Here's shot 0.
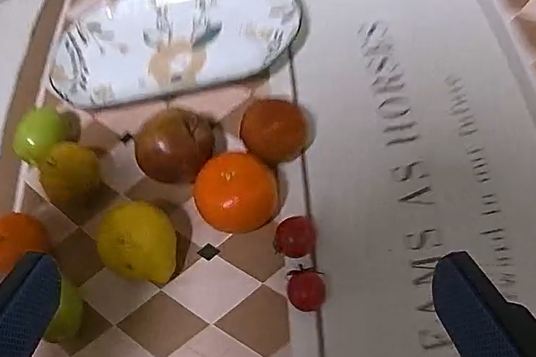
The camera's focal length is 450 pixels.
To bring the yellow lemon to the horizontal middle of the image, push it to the right.
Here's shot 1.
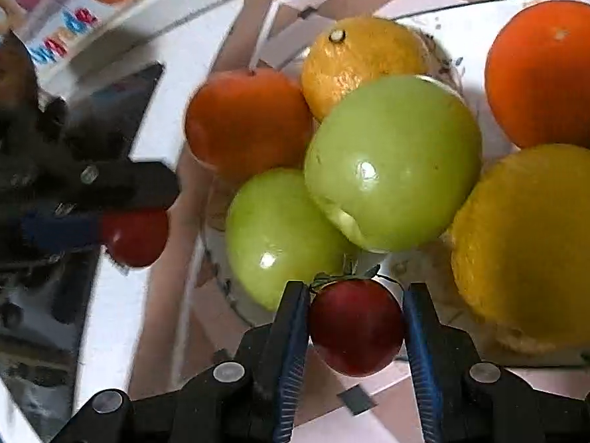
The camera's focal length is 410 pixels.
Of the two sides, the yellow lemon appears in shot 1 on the right.
